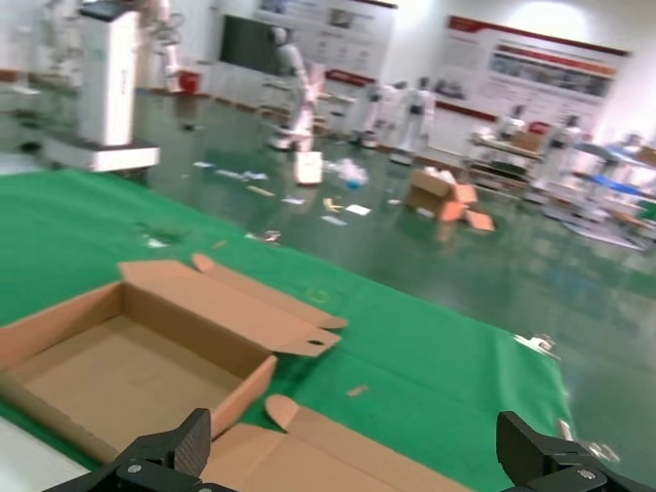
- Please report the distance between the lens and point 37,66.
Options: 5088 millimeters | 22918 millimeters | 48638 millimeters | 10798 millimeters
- 5088 millimeters
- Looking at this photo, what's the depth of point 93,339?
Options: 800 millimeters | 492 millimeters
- 492 millimeters
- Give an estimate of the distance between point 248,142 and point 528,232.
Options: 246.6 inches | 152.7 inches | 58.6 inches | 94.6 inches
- 152.7 inches
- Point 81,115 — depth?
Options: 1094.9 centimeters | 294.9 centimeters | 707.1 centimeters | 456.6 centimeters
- 294.9 centimeters
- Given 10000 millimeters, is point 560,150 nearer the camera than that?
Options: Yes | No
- Yes
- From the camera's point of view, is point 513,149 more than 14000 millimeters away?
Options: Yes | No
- No
